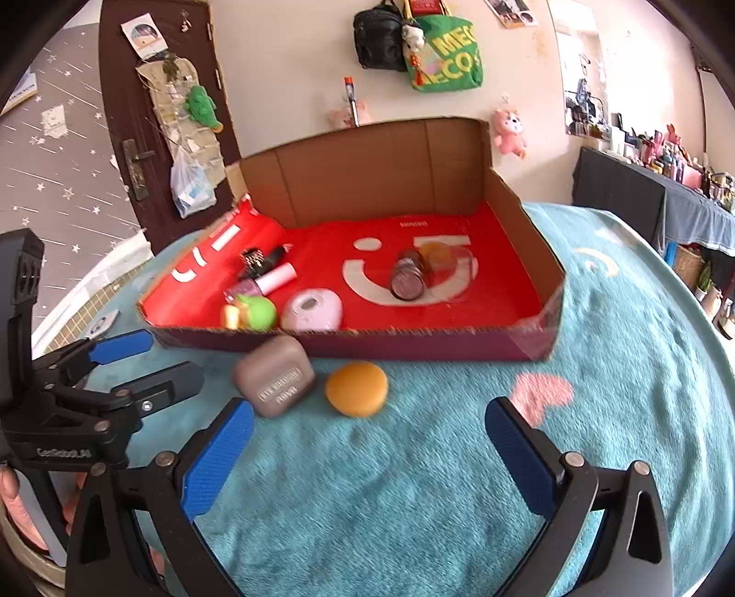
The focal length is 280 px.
[request] Along the optical axis, what's the offset from the teal blanket seen at (414, 482) to the grey-brown case seen at (274, 381)?
[reply] roughly 3.0 centimeters
[request] Along the optical axis, what's the offset from the cardboard tray seen at (414, 347) to the spot at (565, 307)?
[reply] roughly 3.2 centimeters
[request] Along the optical axis, what's the offset from the spot at (349, 558) to the orange puck seen at (357, 388)?
[reply] roughly 6.1 centimeters
[request] camera to the spot at (263, 383) distance pls
[reply] roughly 15.4 centimeters
[request] What's the camera's distance to the spot at (215, 253)?
[reply] roughly 32.8 centimeters
